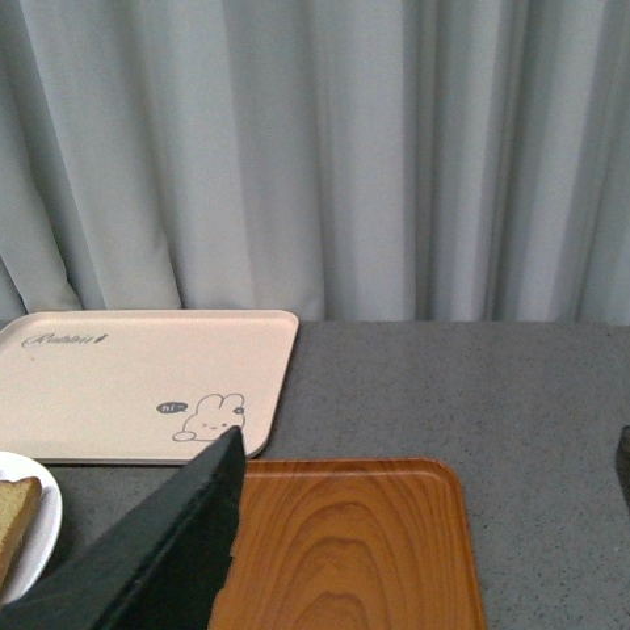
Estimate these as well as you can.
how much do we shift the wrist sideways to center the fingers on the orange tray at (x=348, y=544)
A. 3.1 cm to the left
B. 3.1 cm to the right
A.
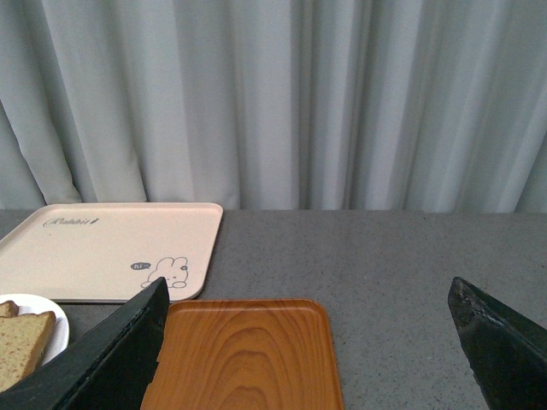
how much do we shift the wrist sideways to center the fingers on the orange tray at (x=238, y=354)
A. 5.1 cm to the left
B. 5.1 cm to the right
A.
